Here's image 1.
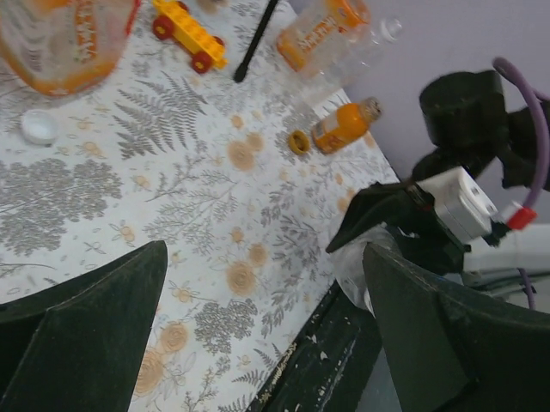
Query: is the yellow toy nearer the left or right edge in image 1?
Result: Left
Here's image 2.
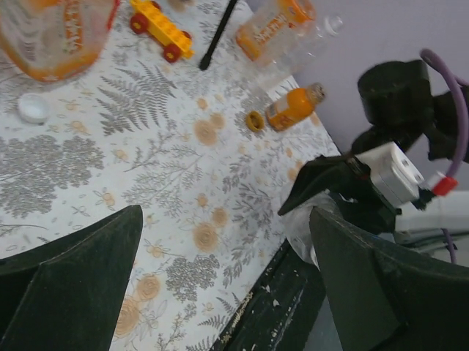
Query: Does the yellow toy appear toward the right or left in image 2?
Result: Left
